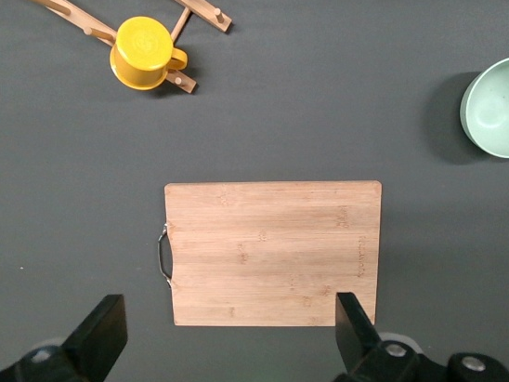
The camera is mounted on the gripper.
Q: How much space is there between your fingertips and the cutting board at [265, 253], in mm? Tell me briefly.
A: Looks like 410 mm.
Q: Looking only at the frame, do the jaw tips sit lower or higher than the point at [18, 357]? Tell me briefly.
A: The jaw tips are higher in the frame.
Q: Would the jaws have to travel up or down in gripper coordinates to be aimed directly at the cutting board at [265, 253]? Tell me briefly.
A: Move down.
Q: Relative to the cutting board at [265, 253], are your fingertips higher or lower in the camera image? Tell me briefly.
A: The fingertips are lower in the camera image.
